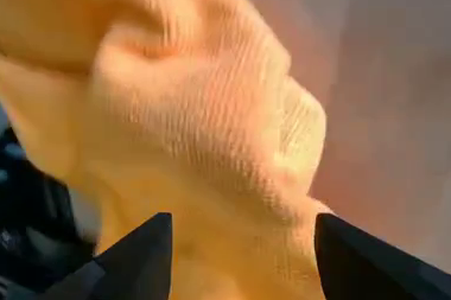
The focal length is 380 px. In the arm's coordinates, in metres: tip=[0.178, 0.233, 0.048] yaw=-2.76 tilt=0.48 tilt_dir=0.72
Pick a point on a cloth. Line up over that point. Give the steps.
Cloth: pixel (216, 129)
Where the gripper would land: (272, 200)
Offset right in the picture: about -0.018 m
Offset up in the picture: about 0.023 m
Picture right, in the arm's axes = (cos(yaw), sin(yaw)) = (cos(-2.76), sin(-2.76)) = (-0.928, -0.372)
Picture up, in the arm's axes = (-sin(yaw), cos(yaw)) = (0.372, -0.928)
Move = offset right * picture right + offset up * picture up = -0.018 * (-0.928, -0.372) + 0.023 * (0.372, -0.928) = (0.025, -0.015) m
Goal = tip + move = (0.178, 0.233) + (0.025, -0.015) = (0.203, 0.218) m
Length of the move = sqrt(0.025^2 + (-0.015)^2) = 0.029 m
Lined up before moving (within 0.02 m)? 0.029 >= 0.02, so no
